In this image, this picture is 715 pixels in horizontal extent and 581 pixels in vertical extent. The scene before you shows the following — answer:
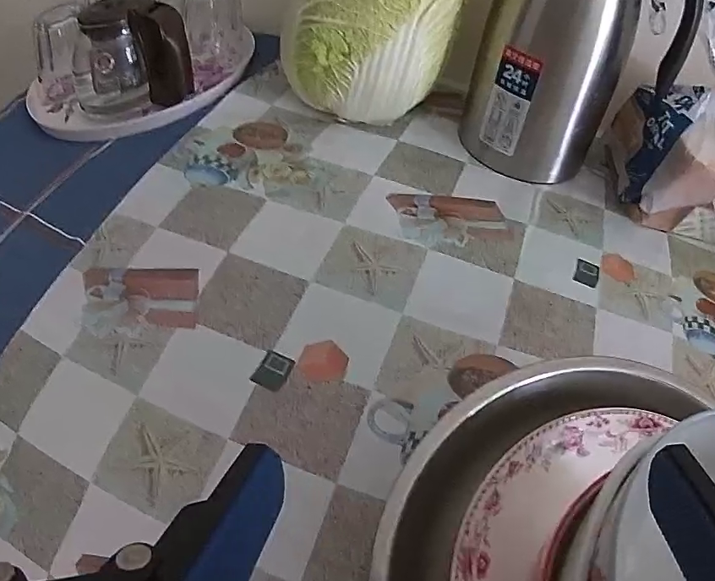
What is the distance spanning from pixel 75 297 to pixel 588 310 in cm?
37.7

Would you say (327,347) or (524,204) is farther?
(524,204)

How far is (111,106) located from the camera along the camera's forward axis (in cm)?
45.5

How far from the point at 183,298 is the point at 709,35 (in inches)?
17.42

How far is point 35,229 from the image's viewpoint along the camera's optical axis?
1.234 feet

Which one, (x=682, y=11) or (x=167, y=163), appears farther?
(x=167, y=163)

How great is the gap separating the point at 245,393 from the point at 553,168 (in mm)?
327

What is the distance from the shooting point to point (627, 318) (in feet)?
1.156

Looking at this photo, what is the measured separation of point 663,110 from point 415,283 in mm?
267

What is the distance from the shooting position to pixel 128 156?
1.426ft

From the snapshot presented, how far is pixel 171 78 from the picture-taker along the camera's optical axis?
1.458 ft

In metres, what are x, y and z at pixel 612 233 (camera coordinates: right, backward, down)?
(0.218, -0.407, -0.051)

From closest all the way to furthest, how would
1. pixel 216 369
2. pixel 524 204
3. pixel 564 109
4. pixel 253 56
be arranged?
pixel 216 369
pixel 564 109
pixel 524 204
pixel 253 56

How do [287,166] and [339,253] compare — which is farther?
[287,166]

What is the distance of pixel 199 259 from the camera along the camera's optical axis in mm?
365

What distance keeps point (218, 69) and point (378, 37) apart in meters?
0.217

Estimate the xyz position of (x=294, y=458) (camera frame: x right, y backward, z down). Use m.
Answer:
(-0.038, -0.280, 0.093)

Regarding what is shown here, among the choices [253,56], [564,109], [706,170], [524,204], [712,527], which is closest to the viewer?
[712,527]

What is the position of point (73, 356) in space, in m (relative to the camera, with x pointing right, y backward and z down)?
(-0.193, -0.309, 0.041)

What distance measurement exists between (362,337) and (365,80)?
21.9 centimetres

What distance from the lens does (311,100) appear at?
0.453 m

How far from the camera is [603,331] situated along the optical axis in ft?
1.129

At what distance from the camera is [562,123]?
0.399 m
